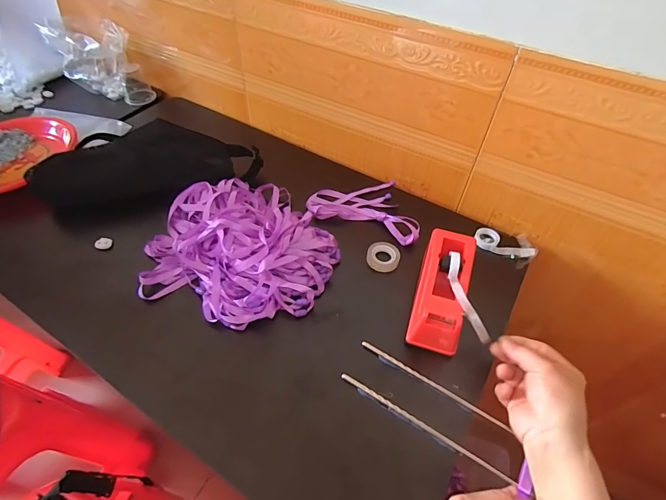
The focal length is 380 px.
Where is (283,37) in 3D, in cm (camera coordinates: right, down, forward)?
(-8.3, -35.1, 62.4)

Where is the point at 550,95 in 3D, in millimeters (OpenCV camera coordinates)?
(275, -195, 476)

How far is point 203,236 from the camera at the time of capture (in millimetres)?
510

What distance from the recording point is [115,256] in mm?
552

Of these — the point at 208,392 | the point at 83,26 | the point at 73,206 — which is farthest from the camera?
the point at 83,26

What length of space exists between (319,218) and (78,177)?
1.296 ft

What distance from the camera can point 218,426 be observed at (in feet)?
1.361

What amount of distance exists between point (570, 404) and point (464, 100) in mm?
400

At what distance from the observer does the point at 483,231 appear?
598mm

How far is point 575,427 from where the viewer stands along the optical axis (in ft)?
1.115

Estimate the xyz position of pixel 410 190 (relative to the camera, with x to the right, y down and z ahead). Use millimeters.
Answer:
(140, -107, 680)

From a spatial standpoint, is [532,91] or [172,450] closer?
[532,91]

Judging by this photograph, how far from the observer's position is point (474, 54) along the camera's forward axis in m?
0.488

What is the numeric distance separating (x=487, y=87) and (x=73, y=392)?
1496 millimetres

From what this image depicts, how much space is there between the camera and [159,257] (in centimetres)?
55.1

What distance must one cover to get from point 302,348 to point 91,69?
0.846m

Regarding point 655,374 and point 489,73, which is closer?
point 489,73

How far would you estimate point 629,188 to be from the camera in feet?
1.638

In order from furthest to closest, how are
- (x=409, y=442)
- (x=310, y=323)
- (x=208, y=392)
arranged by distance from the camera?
1. (x=310, y=323)
2. (x=208, y=392)
3. (x=409, y=442)

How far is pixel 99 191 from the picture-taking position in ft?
2.029

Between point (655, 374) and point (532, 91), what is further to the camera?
point (655, 374)

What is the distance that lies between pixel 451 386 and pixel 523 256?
0.804ft

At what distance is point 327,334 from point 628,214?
1.483 ft
